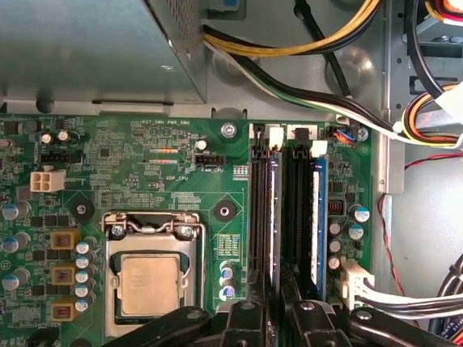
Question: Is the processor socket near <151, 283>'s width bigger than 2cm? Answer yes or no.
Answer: Yes.

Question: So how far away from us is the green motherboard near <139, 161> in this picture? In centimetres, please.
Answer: Around 17cm.

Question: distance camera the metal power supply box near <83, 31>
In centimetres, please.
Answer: Around 7cm.

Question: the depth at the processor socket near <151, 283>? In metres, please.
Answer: Around 0.17m.

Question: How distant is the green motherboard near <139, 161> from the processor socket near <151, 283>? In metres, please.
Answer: Around 0.06m.

